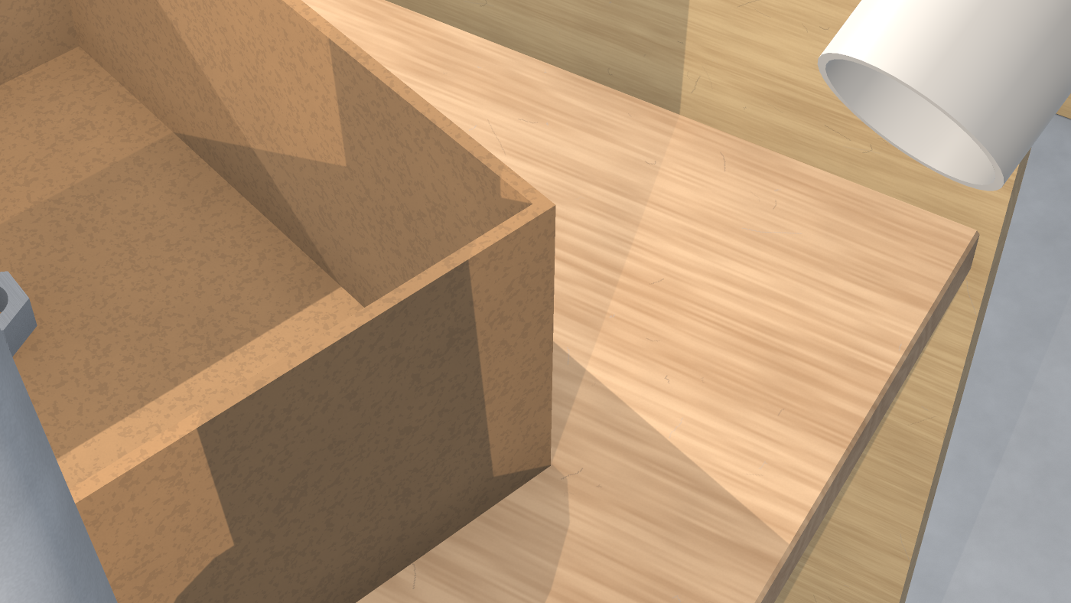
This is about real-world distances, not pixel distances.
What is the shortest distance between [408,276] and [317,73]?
10.3 centimetres

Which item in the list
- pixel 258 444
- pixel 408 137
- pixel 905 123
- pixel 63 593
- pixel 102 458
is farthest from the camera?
pixel 102 458

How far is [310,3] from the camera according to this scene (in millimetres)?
1086

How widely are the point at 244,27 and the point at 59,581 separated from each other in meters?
0.51

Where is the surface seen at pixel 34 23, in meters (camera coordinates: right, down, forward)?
(-0.274, -0.152, 1.023)

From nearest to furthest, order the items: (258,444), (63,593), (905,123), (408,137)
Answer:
(63,593) → (905,123) → (258,444) → (408,137)

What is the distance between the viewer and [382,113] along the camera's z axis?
0.80 metres

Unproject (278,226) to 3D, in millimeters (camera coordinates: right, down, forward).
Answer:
(-132, -38, 959)

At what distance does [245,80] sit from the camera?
896 millimetres

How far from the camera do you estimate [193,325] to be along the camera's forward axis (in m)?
0.92

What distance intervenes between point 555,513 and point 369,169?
176mm

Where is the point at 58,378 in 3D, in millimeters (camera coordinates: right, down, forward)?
(-228, 37, 892)

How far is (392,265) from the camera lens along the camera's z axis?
872 mm

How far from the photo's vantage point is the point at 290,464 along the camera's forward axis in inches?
28.14

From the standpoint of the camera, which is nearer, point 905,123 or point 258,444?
point 905,123

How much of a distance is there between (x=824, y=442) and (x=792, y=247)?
12.6 cm

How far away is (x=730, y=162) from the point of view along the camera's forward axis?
1.00m

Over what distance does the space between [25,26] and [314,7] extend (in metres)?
0.16

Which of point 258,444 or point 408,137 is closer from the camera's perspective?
point 258,444

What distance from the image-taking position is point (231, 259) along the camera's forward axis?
0.94 m

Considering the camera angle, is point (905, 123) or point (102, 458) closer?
point (905, 123)

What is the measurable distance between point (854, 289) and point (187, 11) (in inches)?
14.05

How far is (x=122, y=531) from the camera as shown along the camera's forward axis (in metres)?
0.67
